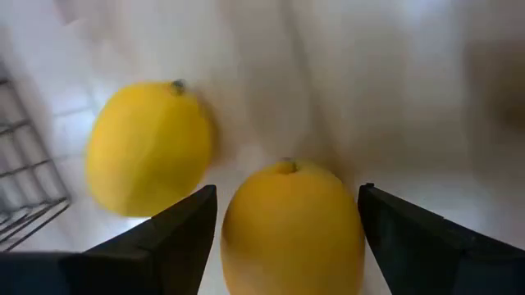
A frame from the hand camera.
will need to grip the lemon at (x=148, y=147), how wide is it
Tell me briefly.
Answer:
4.8 centimeters, roughly.
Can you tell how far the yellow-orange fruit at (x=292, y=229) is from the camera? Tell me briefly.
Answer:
It's roughly 8.2 centimeters from the lens.
